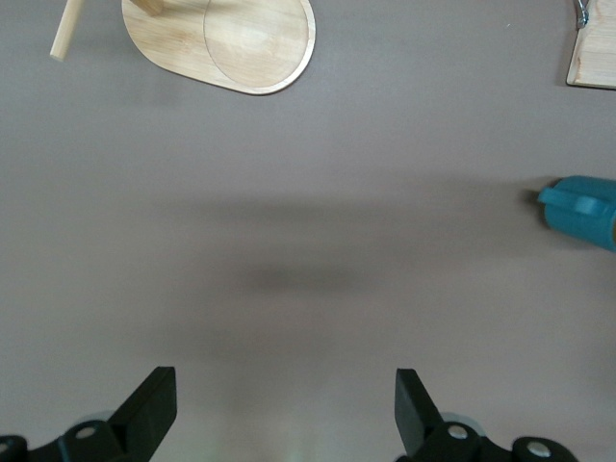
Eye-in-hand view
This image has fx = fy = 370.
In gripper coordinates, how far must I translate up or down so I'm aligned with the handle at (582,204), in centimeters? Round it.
up 7

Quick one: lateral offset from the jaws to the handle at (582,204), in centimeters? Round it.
right 32

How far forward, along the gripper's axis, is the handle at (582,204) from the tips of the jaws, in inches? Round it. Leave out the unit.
10

